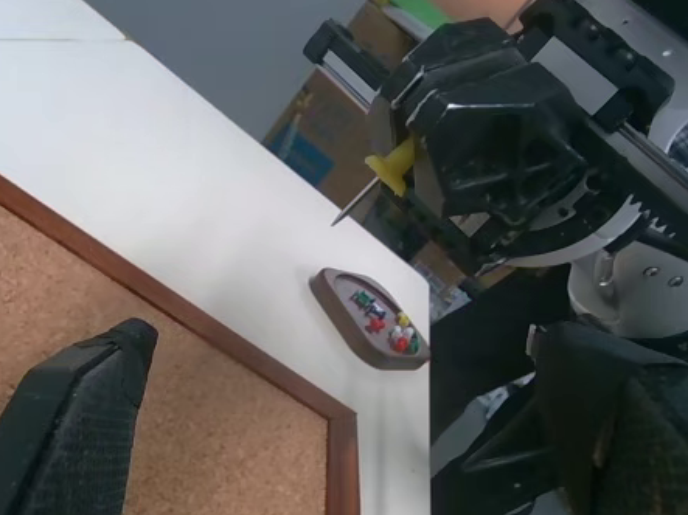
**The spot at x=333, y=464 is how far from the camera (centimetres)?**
28.1 centimeters.

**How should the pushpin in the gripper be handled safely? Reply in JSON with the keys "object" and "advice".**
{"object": "yellow pushpin", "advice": "Hold it by the plastic head, keep the sharp point away from people, and push it in straight with gentle force."}

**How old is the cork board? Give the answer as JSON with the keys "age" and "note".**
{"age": null, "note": "The photo can't show how old the cork board is."}

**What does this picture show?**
A black robot gripper holds a yellow pushpin above a white table, where there is a wood-framed cork board and a small tray of colorful pushpins.

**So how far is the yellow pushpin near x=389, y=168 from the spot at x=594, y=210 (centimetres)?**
6.1 centimeters.

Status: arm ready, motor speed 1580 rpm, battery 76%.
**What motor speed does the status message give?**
1580 rpm

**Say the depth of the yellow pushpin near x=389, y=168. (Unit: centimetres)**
12.4 centimeters.

